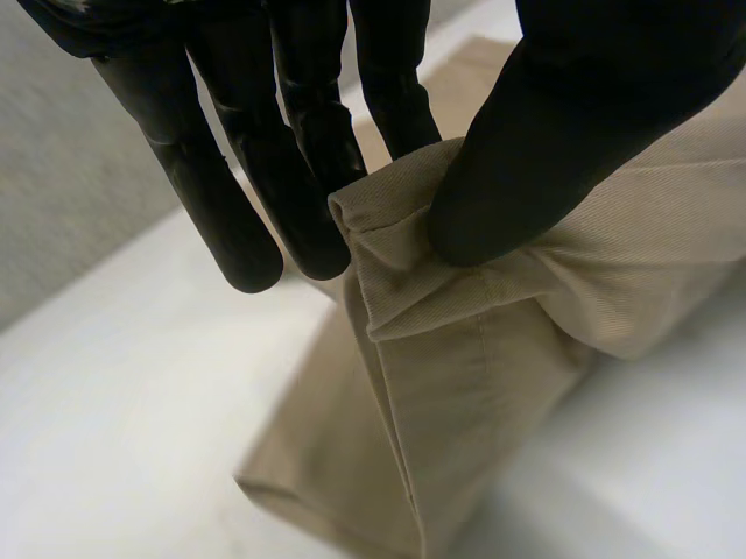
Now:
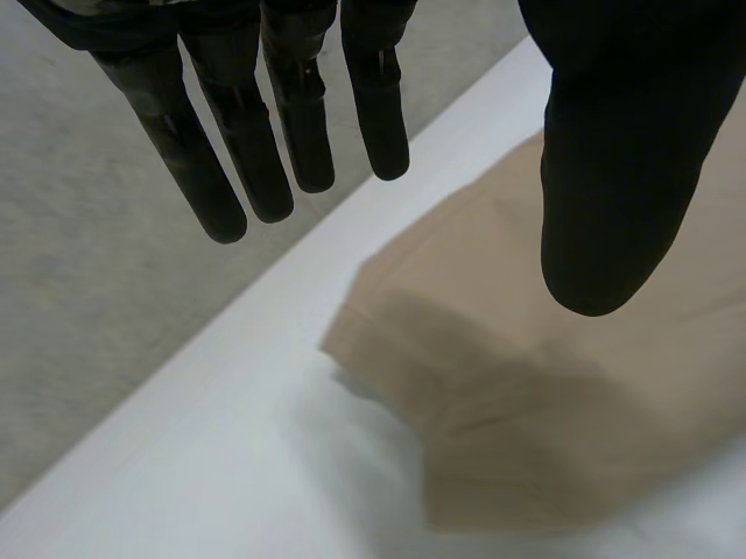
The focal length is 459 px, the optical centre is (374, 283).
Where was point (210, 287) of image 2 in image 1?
[157, 196]
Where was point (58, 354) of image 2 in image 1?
[24, 235]
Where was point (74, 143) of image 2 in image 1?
[42, 57]
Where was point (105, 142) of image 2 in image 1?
[70, 60]
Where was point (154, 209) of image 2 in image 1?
[112, 123]
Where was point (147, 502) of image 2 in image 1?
[88, 346]
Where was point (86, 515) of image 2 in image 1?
[43, 353]
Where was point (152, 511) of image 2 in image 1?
[91, 352]
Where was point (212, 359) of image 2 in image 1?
[151, 254]
